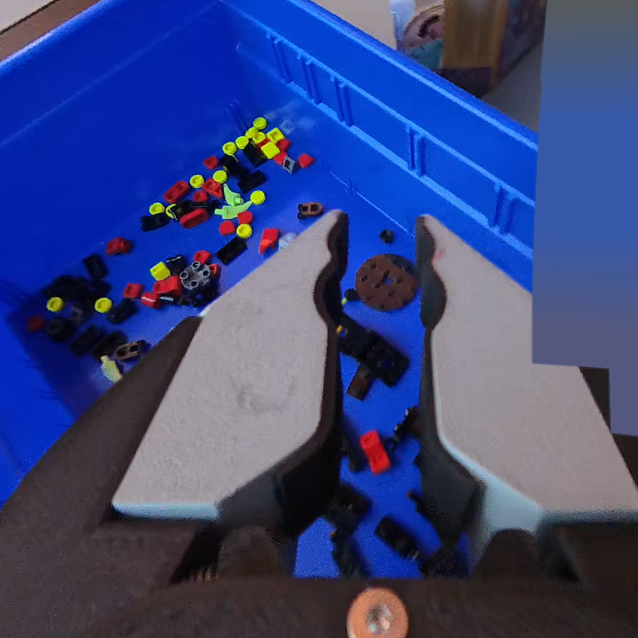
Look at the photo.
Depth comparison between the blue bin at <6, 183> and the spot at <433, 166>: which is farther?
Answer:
Looks like the blue bin at <6, 183>.
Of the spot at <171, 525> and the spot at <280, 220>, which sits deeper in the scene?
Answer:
The farther one is the spot at <280, 220>.
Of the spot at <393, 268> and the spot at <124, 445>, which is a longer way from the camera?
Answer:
The spot at <393, 268>, by depth.
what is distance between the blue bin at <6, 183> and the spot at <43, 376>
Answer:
Straight line: 4 in.
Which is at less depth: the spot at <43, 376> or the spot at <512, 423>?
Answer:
Going with the spot at <512, 423>.
